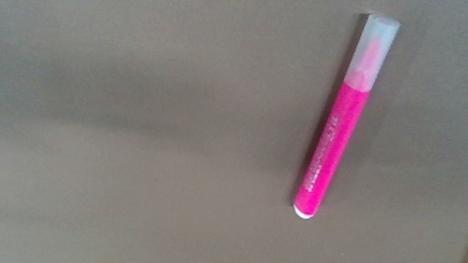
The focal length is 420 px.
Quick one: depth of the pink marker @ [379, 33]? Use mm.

Approximately 204mm.

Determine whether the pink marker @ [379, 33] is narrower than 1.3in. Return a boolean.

True

